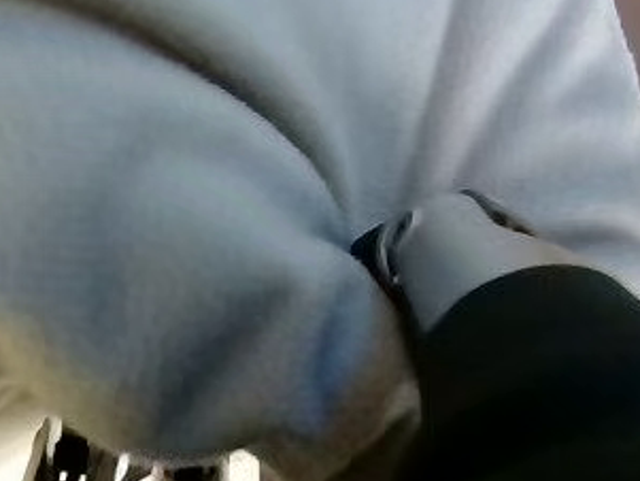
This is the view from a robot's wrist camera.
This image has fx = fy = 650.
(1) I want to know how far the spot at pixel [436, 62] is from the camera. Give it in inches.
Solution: 4.5
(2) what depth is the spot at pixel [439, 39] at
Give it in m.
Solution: 0.115
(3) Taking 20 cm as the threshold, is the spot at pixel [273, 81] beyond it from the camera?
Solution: no
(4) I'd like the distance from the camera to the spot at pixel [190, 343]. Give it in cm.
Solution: 7.5
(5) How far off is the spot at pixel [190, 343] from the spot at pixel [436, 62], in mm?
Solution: 67
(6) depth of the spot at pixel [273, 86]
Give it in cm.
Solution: 9.4
